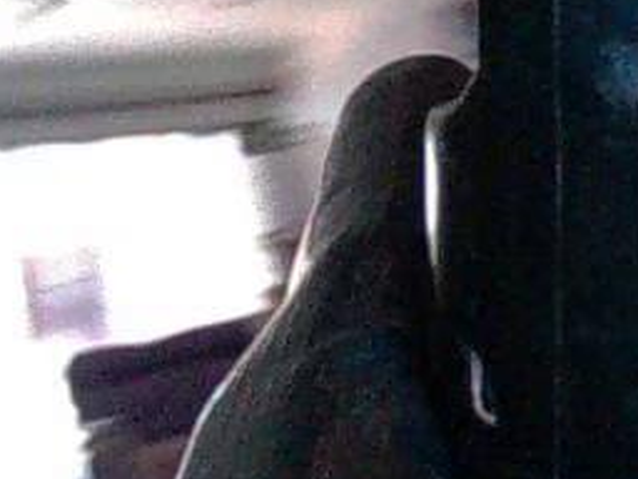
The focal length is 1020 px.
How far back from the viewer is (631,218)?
56mm

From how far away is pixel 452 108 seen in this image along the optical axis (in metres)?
0.065

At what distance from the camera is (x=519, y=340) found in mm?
61

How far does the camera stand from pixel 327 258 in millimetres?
73

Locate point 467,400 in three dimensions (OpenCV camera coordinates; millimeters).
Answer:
(9, 10, 64)

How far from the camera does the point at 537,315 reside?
0.060 metres

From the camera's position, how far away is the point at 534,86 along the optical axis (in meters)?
0.058

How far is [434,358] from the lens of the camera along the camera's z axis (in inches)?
2.59

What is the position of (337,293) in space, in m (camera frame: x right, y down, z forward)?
(0.001, 0.003, 0.069)

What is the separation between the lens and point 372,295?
6.8cm

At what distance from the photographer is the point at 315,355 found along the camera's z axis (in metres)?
0.065

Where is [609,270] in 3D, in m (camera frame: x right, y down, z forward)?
(0.017, 0.002, 0.057)
